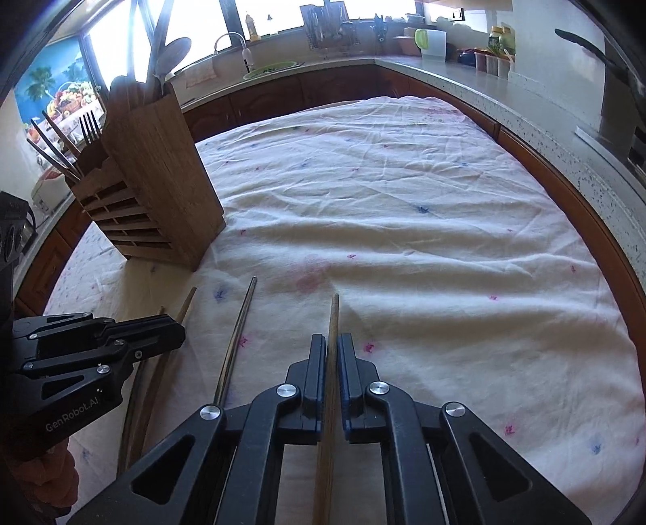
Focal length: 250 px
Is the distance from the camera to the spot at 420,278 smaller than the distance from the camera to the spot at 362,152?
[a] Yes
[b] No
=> a
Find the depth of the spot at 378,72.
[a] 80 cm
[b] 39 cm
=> a
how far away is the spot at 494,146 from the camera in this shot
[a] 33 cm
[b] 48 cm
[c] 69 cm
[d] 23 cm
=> d
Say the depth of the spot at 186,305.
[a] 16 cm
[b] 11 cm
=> a
